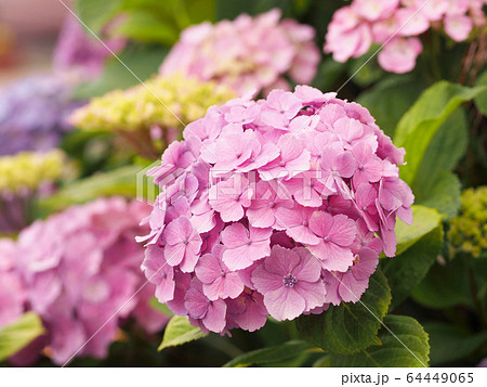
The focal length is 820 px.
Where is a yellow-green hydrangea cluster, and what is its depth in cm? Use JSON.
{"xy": [152, 104], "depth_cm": 64.0}
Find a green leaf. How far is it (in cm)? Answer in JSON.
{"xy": [94, 189], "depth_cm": 70.2}
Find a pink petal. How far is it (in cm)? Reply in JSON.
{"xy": [285, 304], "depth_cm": 44.5}
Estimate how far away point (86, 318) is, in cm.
68.8
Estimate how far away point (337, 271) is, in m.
0.451
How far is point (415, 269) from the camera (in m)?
0.523
